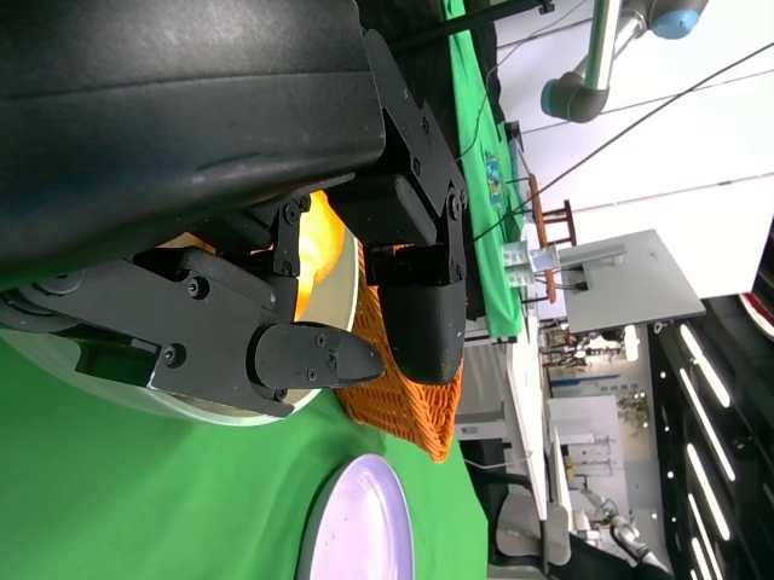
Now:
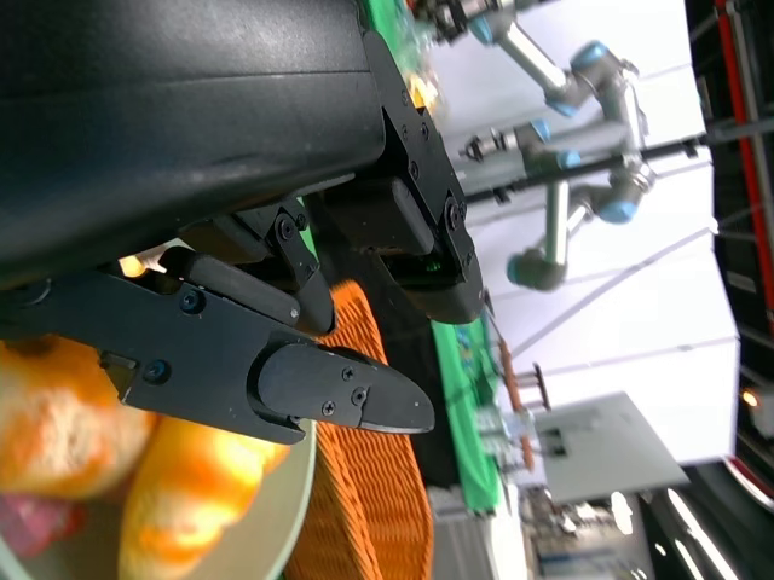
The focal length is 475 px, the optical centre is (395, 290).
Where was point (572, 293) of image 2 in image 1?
[611, 121]
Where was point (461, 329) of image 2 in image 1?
[491, 163]
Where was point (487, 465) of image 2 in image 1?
[512, 297]
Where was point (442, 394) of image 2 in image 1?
[470, 230]
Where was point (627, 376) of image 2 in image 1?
[661, 213]
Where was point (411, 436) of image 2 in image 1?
hidden
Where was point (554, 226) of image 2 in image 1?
[599, 46]
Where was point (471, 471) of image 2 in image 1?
[496, 303]
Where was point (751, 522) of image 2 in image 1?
[753, 350]
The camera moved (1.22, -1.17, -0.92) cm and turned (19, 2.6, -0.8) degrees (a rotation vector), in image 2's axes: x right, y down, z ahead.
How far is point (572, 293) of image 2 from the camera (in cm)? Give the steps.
In image 1: (611, 121)
Lens distortion: small
Corrected for the turn = (611, 121) rotated by (-19, -2.6, 0.8) degrees = (575, 289)
Parallax in y = 289 - 293 = -4 px, too small to triangulate
Depth by eye ~ 209.8 cm
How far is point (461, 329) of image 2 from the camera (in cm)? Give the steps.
In image 1: (491, 163)
Lens distortion: small
Corrected for the turn = (491, 163) rotated by (-19, -2.6, 0.8) degrees = (467, 325)
Parallax in x = 467 - 461 = 6 px, too small to triangulate
Depth by eye ~ 112.1 cm
